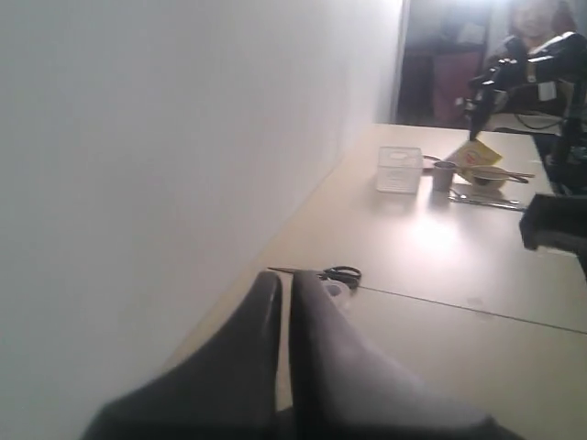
[request] What depth does the camera see the small cup seen at (445,174) at (inches)?
[reply] 50.9in
[request] How far away from the viewer does the yellow packet seen at (475,155) sit (inches)?
[reply] 52.7in
[request] What's the difference between how far the surface at (514,171) is and how far the surface at (165,113) is from the camera (inches)?
[reply] 34.0in
[request] How far into the scene is the surface at (498,227), counting from the camera (inches)?
[reply] 43.8in
[request] How far back from the lens is the surface at (371,113) (inches)?
[reply] 72.5in
[request] how far is the small cup seen at (445,174) from the yellow packet seen at (475,155) in real life
I need it in inches.
[reply] 5.1in
[request] What's the distance from my viewpoint to the surface at (267,270) (inches)?
[reply] 36.3in
